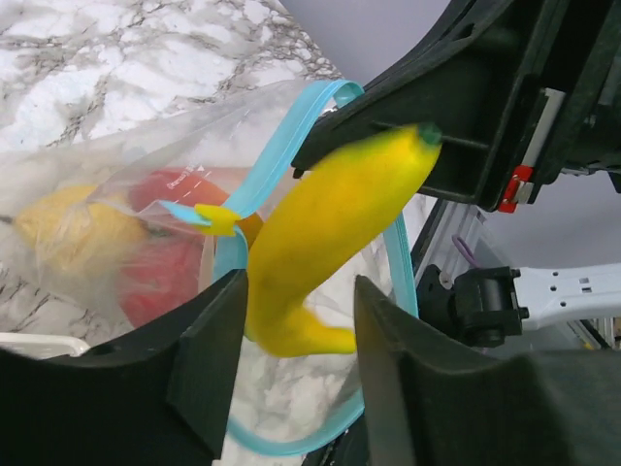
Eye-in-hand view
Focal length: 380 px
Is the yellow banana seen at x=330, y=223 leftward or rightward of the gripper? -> I'm going with right.
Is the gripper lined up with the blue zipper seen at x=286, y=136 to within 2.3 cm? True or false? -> False.
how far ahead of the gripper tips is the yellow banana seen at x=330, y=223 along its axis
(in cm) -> 1.7 cm.
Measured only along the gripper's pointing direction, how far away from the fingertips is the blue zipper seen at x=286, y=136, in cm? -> Close to 4.6 cm.
